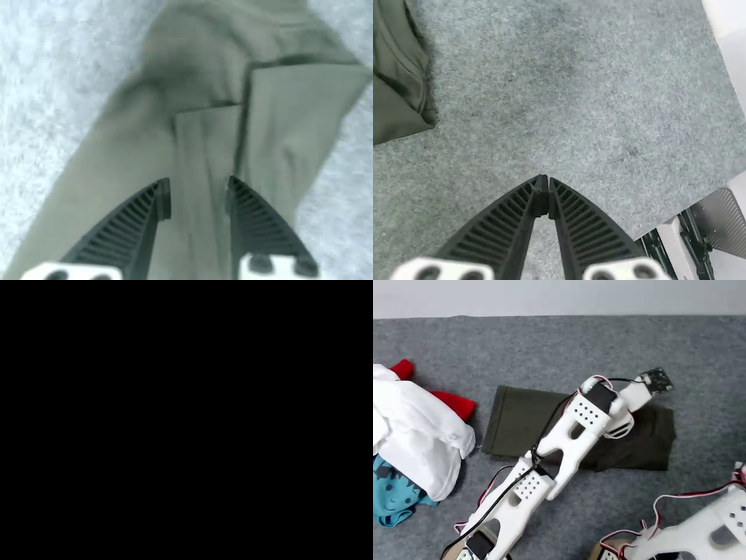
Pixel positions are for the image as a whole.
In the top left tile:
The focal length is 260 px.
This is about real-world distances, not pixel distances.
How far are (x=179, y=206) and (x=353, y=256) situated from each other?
0.395 ft

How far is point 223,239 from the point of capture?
18.6cm

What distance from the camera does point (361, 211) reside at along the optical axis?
0.171 meters

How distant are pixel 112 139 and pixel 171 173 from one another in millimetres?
49

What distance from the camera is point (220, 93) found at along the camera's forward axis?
16.6cm

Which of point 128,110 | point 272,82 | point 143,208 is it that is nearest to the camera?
point 143,208

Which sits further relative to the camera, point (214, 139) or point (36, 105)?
point (36, 105)

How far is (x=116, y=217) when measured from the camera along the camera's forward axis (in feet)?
0.328

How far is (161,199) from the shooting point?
0.120 metres

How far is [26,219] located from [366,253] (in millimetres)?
246

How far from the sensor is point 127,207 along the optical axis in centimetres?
10.7

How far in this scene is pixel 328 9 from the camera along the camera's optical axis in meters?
0.163

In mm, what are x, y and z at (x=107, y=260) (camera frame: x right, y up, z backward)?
(-24, -37, -81)

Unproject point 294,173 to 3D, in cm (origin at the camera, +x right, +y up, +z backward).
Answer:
(6.8, -2.0, -16.5)

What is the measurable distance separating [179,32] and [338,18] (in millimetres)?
99

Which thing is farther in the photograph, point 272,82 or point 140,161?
point 140,161

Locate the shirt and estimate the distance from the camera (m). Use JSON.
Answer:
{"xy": [204, 87], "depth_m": 0.167}

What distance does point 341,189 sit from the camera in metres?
0.171
